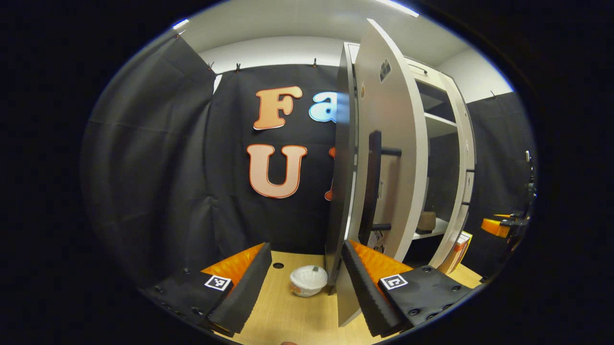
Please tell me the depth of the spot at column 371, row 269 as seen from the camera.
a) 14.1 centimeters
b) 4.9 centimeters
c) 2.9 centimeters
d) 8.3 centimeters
d) 8.3 centimeters
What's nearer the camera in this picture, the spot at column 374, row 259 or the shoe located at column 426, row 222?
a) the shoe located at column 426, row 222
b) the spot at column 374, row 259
b) the spot at column 374, row 259
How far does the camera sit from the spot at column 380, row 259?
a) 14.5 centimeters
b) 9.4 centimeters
b) 9.4 centimeters
